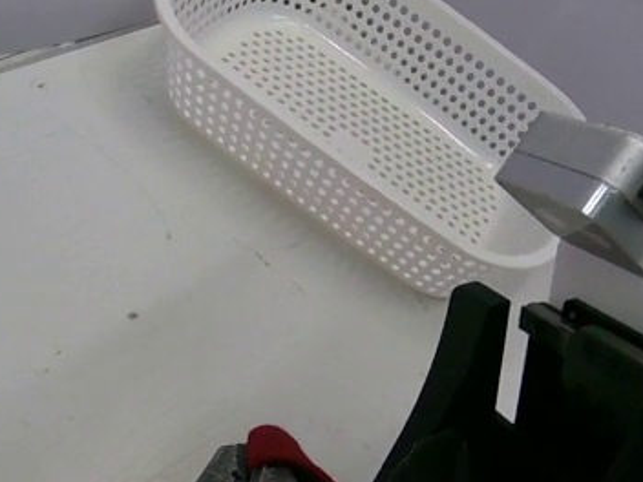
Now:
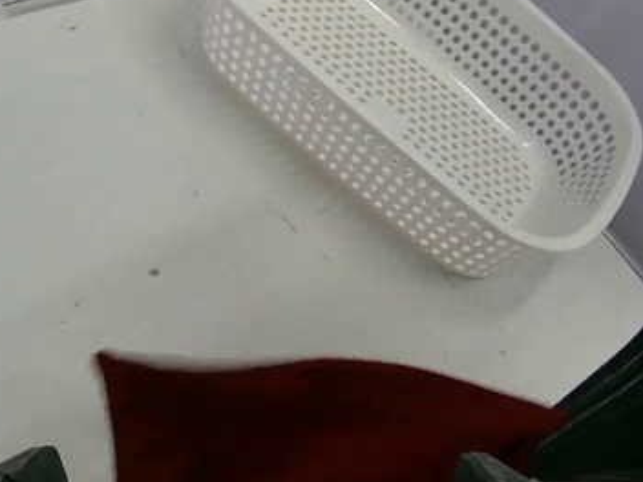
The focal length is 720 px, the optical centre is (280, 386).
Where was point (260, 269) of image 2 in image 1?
[236, 305]
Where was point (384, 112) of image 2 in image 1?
[348, 144]
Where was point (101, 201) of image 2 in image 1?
[77, 251]
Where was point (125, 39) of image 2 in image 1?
[92, 92]
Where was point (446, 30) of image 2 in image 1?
[403, 61]
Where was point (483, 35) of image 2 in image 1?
[438, 64]
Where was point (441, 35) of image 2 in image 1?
[398, 67]
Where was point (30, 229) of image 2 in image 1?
[9, 282]
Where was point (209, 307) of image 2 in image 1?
[188, 346]
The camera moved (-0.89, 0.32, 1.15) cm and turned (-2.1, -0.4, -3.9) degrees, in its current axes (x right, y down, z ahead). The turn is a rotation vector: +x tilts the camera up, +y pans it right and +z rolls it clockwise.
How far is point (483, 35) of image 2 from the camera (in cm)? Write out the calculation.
Match in image 1: (438, 64)
Lens distortion: small
With the camera's turn undone = (438, 64) rotated by (2.1, 0.4, 3.9) degrees = (469, 43)
Disparity in x = 469 − 483 = -14 px
Pixels from centre = 469 − 280 = 189 px
Depth = (focal length × move right − pixels from centre × move ahead) ÷ disparity = (720 × (-0.89) − 189 × 1.15) ÷ (-14) = (-640.8 − 217.35) ÷ (-14) = -858.15 ÷ (-14) = 61.3 cm
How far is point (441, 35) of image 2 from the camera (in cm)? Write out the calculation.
Match in image 1: (398, 67)
Lens distortion: small
With the camera's turn undone = (398, 67) rotated by (2.1, 0.4, 3.9) degrees = (428, 44)
Disparity in x = 428 − 441 = -13 px
Pixels from centre = 428 − 280 = 148 px
Depth = (focal length × move right − pixels from centre × move ahead) ÷ disparity = (720 × (-0.89) − 148 × 1.15) ÷ (-13) = (-640.8 − 170.2) ÷ (-13) = -811 ÷ (-13) = 62.4 cm
